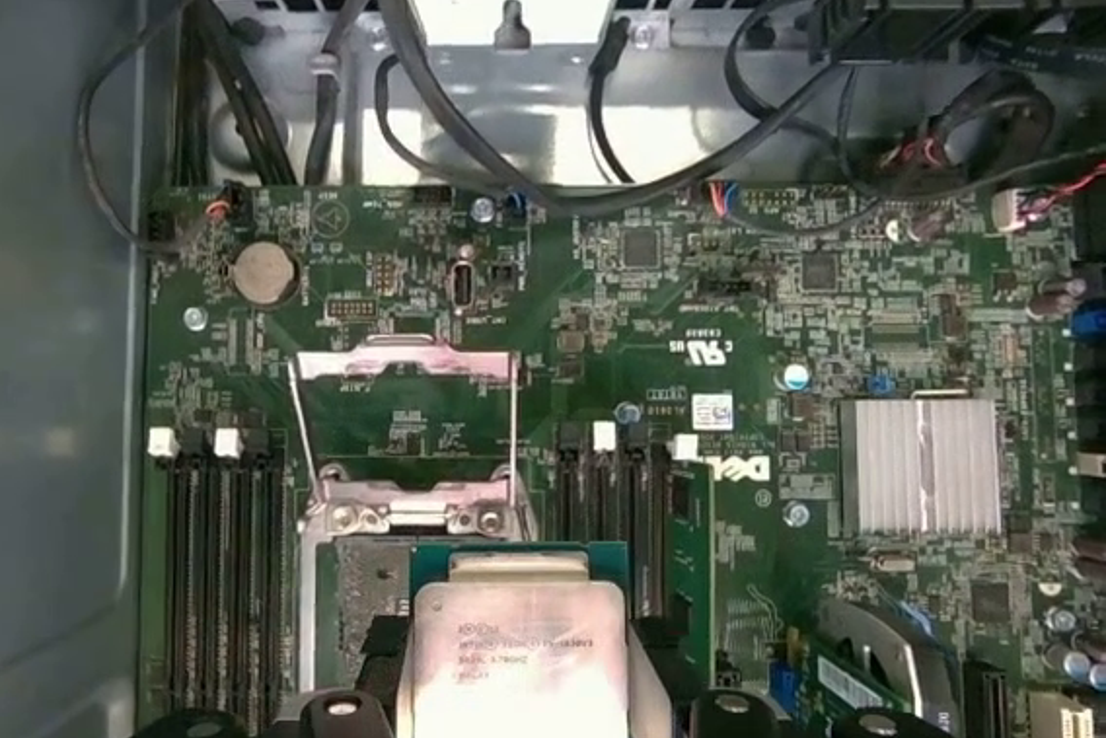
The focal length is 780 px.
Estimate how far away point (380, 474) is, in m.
0.25
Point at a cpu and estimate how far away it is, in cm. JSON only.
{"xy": [511, 680], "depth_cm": 15.4}
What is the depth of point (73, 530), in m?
0.21
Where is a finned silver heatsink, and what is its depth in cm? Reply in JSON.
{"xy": [921, 468], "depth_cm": 23.6}
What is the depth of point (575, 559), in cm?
16.2
